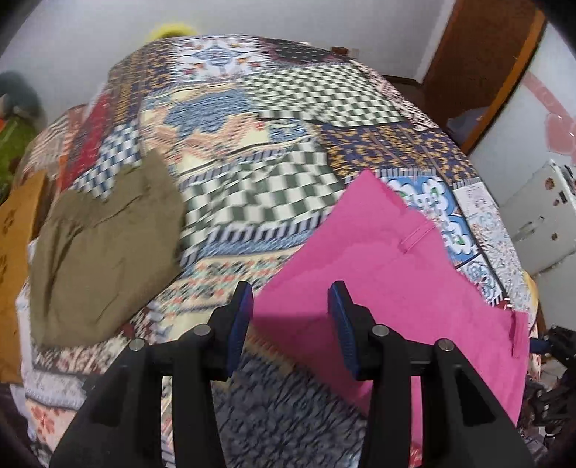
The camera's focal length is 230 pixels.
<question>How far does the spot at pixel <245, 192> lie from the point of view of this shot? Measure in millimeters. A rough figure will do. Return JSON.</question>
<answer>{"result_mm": 197}</answer>
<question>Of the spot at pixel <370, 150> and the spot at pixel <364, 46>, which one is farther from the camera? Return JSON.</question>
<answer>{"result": "spot at pixel <364, 46>"}</answer>
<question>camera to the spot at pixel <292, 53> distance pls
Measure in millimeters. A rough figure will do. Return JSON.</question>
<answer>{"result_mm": 389}</answer>
